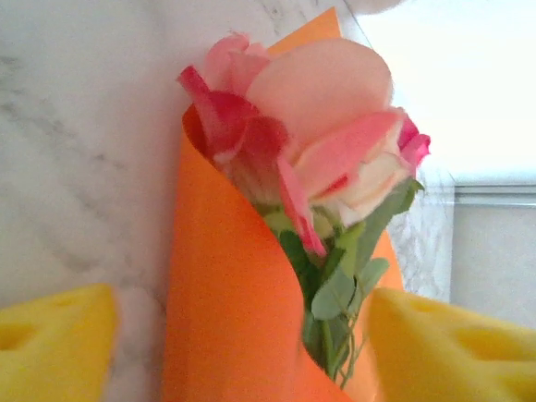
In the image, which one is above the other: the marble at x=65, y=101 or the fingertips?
the marble at x=65, y=101

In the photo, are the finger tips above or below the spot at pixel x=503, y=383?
above

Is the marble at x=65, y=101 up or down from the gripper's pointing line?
up

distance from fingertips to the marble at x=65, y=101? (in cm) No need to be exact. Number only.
7

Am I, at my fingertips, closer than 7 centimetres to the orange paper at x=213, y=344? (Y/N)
Y

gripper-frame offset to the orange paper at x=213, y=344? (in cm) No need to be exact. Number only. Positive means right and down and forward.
-1, 3, 1

